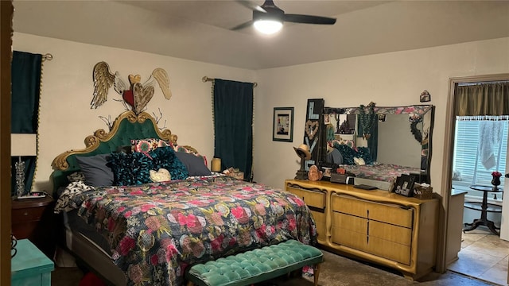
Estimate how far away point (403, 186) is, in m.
3.781
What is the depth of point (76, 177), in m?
3.857
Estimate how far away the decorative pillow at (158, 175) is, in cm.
394.1
